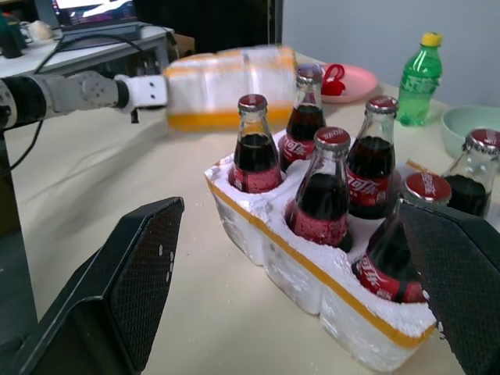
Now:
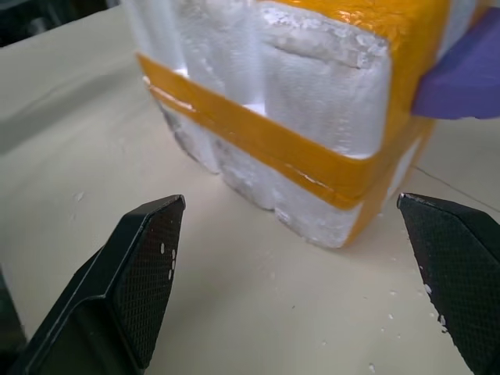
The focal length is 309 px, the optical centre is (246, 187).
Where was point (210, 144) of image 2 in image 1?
[262, 243]
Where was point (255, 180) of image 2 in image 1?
[305, 287]
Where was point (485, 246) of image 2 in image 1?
on the gripper
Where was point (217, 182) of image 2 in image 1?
[260, 275]
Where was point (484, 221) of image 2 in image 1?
on the gripper
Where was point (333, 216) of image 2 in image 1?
[390, 348]
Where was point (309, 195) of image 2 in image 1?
[365, 322]
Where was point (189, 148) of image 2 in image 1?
[237, 238]
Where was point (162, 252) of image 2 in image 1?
on the gripper
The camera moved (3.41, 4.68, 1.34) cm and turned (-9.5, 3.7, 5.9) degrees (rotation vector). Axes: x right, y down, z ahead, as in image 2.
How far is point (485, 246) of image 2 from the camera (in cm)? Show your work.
Same point in image 1: it moves with the camera, so can't triangulate
Depth by eye ≈ 6.4 cm
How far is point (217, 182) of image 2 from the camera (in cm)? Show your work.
Same point in image 1: (260, 275)
Lens distortion: small
With the camera's turn undone = (260, 275) rotated by (9.5, -3.7, -5.9) degrees = (246, 221)
Disparity in y = 221 - 182 = 39 px
Pixels from centre = 221 - 187 = 34 px
Depth = (focal length * move down - pixels from centre * move ahead) / disparity = (309 * 4.68 - 34 * 1.34) / 39 = (1446.12 - 45.56) / 39 = 1400.56 / 39 = 35.9 cm
